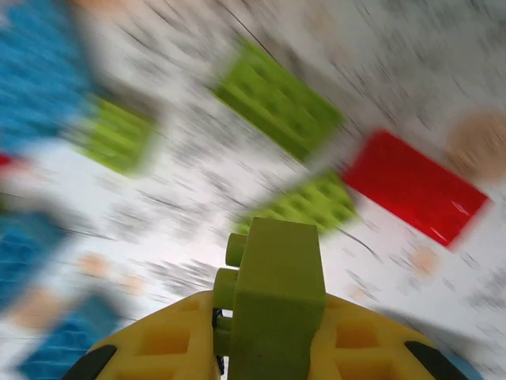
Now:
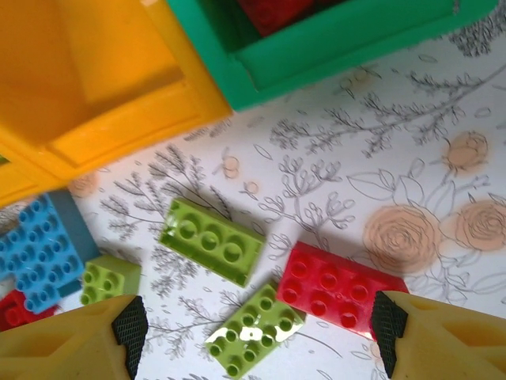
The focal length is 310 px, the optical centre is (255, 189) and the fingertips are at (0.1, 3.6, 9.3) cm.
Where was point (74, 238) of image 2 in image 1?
[79, 64]
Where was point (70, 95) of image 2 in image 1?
out of view
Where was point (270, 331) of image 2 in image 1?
[320, 220]
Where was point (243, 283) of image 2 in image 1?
[304, 162]
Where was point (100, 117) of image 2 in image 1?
out of view
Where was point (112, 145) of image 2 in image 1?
out of view
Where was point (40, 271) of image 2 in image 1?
[18, 95]
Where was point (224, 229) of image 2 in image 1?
[297, 94]
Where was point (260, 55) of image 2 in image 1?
out of view
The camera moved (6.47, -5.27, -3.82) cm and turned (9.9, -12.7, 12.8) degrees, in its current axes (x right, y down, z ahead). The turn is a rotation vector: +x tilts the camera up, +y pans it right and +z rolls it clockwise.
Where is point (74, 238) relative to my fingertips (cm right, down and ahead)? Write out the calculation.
Match in image 1: (79, 64)
Lens distortion: small
With the camera's turn undone = (79, 64) rotated by (-9.9, 12.7, -12.8) degrees = (151, 160)
Shift in y = 160 - 238 = -78 px
Pixels from centre = 160 - 189 = -29 px
Depth = (focal length * move down - pixels from centre * move ahead) / shift = (310 * (-5.27) - (-29) * (-3.82)) / (-78) = (-1633.7 - 110.78) / (-78) = -1744.48 / (-78) = 22.4 cm
Right of the camera: about -13.3 cm
Down from the camera: about 3.6 cm
Offset = (right, down, depth) - fingertips = (-13.3, 3.6, 22.4) - (0.1, 3.6, 9.3) = (-13.4, 0.0, 13.1) cm
Would closing now pinch that exact spot? no
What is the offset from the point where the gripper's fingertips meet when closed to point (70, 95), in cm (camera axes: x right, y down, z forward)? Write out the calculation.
Match in image 1: out of view, so can't triangulate
Depth: about 20.1 cm
Right of the camera = (x - centre x) * depth / focal length = (70 - 255) * 20.1 / 310 = -12.0 cm
Down from the camera = (y - centre y) * depth / focal length = (95 - 189) * 20.1 / 310 = -6.1 cm
Offset = (right, down, depth) - fingertips = (-12.0, -6.1, 20.1) - (0.1, 3.6, 9.3) = (-12.1, -9.7, 10.8) cm
Would closing now pinch that exact spot? no
